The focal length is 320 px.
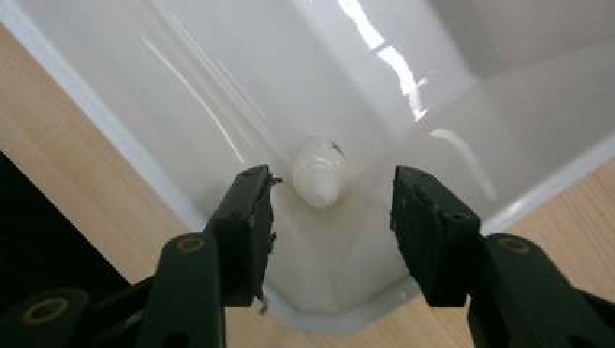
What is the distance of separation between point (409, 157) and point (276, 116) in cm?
8.9

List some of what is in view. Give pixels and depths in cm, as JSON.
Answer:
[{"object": "bin", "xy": [406, 87], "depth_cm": 20.2}]

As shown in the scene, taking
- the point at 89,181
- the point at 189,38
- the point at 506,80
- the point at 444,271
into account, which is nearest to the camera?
the point at 444,271

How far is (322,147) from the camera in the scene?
18.4cm

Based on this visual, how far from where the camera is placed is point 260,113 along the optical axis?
0.21m

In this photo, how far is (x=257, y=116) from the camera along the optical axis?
0.21 meters

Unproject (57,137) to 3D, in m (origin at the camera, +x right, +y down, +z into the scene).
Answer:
(-0.176, -0.026, 0.221)

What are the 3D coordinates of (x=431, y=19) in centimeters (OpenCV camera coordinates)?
(7.7, -9.5, 19.3)

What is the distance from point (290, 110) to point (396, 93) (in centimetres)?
6.9

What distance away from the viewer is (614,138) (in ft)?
0.28

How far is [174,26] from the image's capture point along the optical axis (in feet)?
0.66

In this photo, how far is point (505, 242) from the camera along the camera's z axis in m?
0.07

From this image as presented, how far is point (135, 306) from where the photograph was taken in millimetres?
65

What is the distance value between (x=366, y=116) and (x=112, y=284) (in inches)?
13.61

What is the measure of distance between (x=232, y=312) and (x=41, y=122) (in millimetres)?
194

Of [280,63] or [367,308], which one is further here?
[280,63]

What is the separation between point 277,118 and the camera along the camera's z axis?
0.21 metres

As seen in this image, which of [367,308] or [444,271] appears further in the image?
[367,308]
